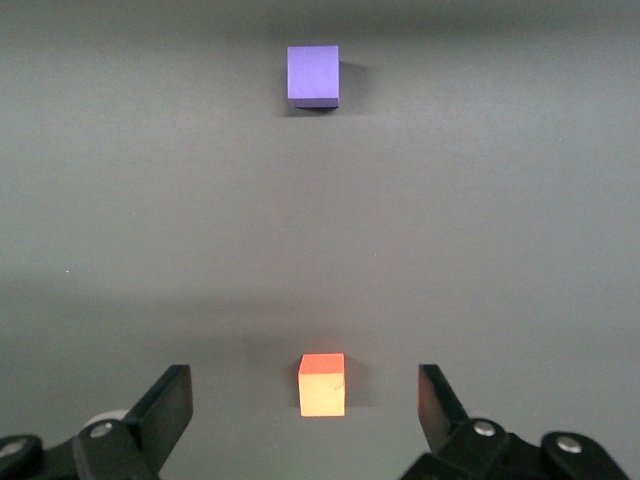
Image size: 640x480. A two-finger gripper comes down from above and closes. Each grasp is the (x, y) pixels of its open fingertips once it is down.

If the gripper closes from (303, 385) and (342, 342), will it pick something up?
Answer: No

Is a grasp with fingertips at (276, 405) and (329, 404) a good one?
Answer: No

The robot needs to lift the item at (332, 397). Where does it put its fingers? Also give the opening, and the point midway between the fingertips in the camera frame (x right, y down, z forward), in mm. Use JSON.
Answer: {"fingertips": [[295, 382], [351, 382]], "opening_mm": 81, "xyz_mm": [1, 204, 560]}

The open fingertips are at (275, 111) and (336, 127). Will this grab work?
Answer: No

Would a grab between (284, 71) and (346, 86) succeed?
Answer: Yes

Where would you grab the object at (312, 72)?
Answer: [[283, 80], [346, 79]]

